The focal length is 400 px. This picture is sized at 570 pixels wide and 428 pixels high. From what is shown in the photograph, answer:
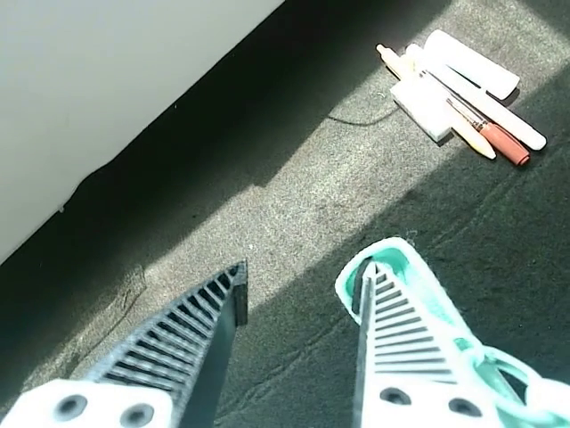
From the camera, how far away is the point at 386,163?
319 millimetres

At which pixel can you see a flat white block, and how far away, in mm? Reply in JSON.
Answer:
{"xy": [424, 107], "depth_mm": 315}

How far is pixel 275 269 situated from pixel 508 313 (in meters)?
0.169

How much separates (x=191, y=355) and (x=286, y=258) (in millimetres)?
240

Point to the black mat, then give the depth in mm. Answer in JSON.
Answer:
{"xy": [295, 197], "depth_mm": 334}

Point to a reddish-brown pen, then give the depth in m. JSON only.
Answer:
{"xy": [499, 139], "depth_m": 0.292}

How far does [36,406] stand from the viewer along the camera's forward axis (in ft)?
0.226

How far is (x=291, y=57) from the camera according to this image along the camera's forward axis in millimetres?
352

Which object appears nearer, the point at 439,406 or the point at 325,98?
the point at 439,406

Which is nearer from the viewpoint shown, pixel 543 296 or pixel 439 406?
pixel 439 406

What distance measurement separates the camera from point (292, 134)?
342mm

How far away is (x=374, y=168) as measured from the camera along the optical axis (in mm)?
321

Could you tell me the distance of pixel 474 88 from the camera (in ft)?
1.009

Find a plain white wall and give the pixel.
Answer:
[106, 98]

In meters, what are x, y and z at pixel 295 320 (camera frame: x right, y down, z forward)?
(0.015, 0.087, 0.310)

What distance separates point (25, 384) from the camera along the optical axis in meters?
0.373

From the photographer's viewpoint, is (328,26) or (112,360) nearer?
(112,360)

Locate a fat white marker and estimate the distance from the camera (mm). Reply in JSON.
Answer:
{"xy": [470, 62], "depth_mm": 308}

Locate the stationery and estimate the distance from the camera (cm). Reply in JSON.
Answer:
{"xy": [463, 88], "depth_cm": 31.0}

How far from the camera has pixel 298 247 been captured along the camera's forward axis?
1.072 ft

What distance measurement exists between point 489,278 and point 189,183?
0.251 meters

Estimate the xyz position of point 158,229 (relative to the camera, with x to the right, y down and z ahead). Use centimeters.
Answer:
(-10.6, 2.0, 36.6)

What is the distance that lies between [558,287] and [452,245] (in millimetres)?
71
